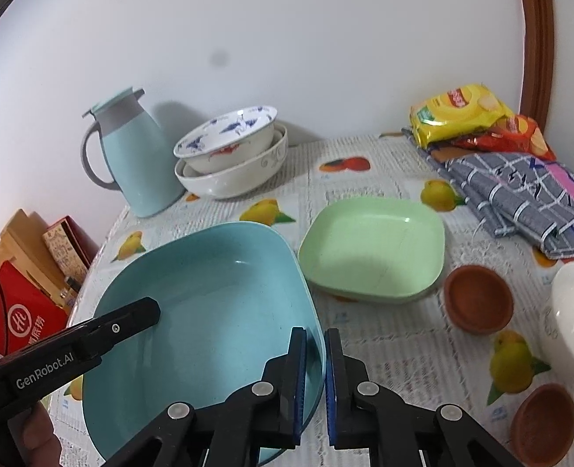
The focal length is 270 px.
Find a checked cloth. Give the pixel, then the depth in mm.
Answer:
(533, 192), 253 mm

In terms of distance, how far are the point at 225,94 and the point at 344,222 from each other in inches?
13.92

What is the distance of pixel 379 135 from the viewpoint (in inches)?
19.56

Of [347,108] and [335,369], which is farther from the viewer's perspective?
[347,108]

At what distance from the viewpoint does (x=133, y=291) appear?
16.6cm

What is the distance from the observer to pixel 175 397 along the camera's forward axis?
5.34 inches

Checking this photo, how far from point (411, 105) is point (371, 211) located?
320mm

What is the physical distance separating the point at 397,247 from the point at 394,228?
3.1cm

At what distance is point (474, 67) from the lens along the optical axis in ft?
1.287

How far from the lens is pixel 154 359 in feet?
0.499

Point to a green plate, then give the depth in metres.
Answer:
[375,249], 0.285 metres

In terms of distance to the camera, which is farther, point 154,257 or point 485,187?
point 485,187

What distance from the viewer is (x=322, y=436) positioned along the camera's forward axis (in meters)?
0.163

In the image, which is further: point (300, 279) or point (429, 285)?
point (429, 285)

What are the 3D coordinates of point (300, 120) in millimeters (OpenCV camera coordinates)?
(23, -228, 511)

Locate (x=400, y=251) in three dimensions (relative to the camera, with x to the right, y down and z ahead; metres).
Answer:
(0.123, 0.017, 0.275)

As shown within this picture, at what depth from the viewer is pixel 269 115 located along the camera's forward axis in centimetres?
43.8

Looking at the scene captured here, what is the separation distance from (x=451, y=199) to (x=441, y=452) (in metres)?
0.347

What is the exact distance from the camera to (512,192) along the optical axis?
0.227 metres
